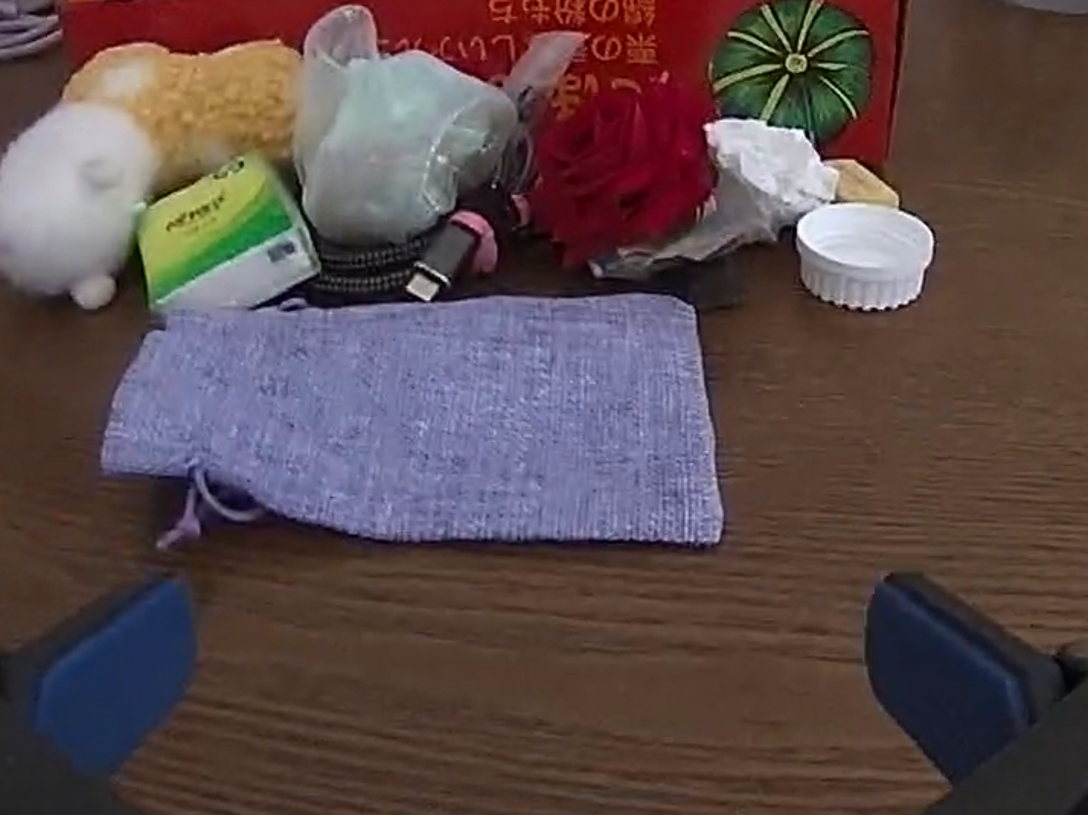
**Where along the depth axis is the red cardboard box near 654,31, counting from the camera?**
roughly 38.5 centimetres

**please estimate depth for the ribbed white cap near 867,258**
roughly 31.5 centimetres

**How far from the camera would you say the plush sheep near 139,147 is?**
roughly 35.9 centimetres

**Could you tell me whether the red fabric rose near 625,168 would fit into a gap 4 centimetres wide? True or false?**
false

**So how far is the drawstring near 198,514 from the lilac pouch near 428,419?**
roughly 5.9 centimetres

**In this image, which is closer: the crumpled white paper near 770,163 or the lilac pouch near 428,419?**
the lilac pouch

